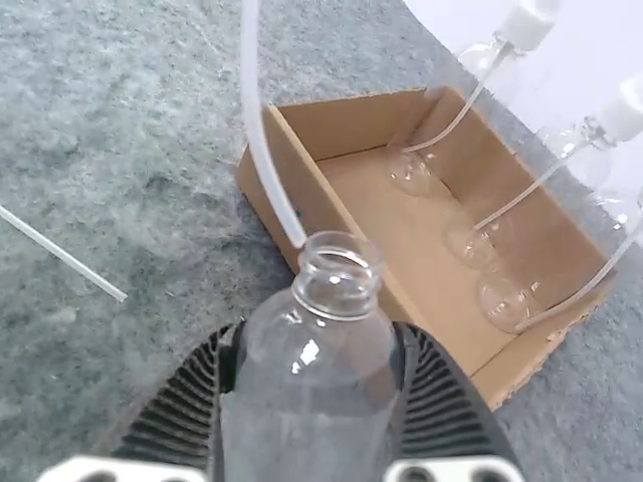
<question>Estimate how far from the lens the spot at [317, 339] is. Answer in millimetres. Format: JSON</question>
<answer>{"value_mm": 105}</answer>
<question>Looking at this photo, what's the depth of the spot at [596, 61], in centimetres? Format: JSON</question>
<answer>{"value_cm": 39.2}</answer>
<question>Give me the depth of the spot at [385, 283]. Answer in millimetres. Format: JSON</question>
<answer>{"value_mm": 175}</answer>
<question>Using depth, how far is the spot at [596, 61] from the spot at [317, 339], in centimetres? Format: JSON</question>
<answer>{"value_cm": 41.0}</answer>
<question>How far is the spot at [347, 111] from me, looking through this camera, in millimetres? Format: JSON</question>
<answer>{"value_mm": 255}</answer>
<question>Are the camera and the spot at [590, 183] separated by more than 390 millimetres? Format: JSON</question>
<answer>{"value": false}</answer>
